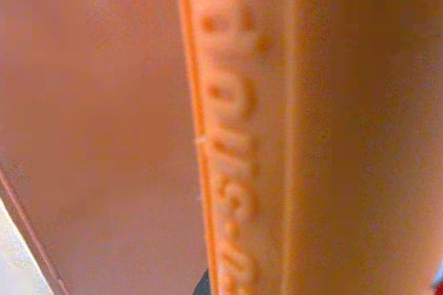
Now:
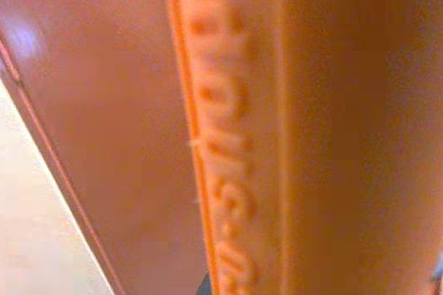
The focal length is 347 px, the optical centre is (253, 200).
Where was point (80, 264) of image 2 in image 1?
[1, 242]
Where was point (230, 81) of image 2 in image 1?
moved
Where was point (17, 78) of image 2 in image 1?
out of view
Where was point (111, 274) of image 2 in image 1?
[39, 252]
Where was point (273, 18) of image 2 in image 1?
moved
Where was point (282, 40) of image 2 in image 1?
moved
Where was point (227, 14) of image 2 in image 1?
moved
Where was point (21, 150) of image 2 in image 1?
out of view
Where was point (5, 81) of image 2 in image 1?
out of view
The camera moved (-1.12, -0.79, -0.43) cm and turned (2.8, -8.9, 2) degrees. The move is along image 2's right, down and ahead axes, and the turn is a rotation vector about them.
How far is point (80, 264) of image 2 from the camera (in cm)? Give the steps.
Match in image 1: (1, 242)
Lens distortion: small
Without the rotation = (1, 242) rotated by (-2.8, 8.9, -2) degrees = (76, 262)
Shift in x = 76 − 80 = -4 px, too small to triangulate
Estimated depth ≈ 93.7 cm
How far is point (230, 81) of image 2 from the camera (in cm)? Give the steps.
Match in image 1: it moved, so can't triangulate
Estimated depth ≈ 4.6 cm
